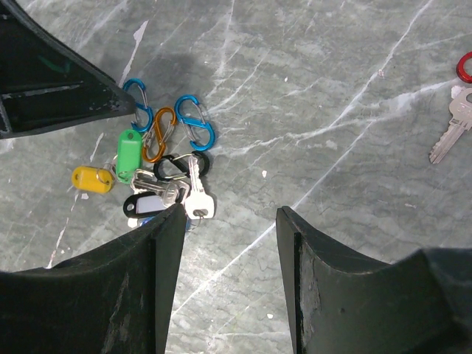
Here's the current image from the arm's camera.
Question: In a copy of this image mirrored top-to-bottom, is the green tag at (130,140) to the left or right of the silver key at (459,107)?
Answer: Left

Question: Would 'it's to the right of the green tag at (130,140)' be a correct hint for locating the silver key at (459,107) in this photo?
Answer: Yes

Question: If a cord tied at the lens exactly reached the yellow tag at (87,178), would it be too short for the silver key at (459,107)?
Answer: No

